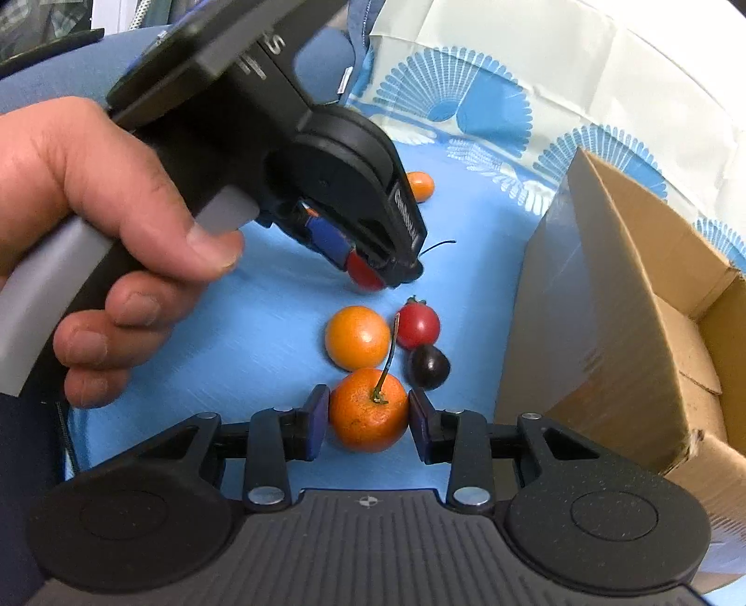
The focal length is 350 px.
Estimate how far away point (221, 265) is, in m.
0.10
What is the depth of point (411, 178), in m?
0.36
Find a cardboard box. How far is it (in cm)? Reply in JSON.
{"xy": [628, 341], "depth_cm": 10.9}
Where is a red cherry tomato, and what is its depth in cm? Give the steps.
Position in the image: (418, 320)
Endpoints: (417, 346), (420, 301)
Apparent span = sqrt((420 - 417)**2 + (346 - 301)**2) = 45 px
Actual span ~ 3.1 cm
Distance = focal length * actual span / apparent span = 350 * 3.1 / 45 = 24.1 cm
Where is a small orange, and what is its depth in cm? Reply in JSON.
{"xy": [366, 426], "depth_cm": 12.1}
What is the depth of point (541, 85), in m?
0.44
